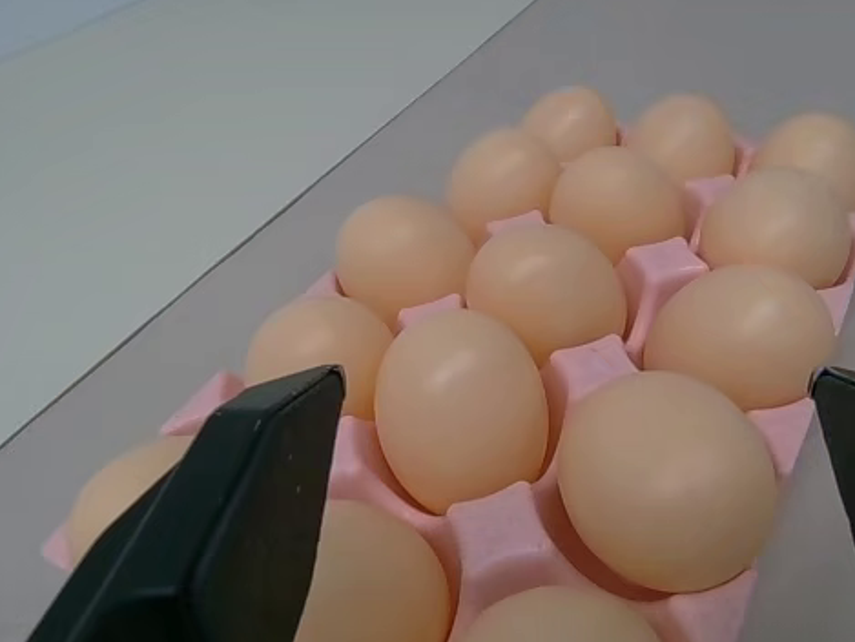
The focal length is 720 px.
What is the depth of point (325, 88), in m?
0.40
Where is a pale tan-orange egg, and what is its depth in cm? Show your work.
Position in the image: (460, 403)
Edge pixels: (424, 316), (491, 492)
Apparent span = √((491 − 424)² + (492 − 316)²) = 188 px
Actual span ≈ 4.0 cm
Distance = focal length × actual span ÷ apparent span = 720 × 4.0 ÷ 188 = 15.3 cm
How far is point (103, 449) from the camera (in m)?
0.20
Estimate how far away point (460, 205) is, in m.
0.22
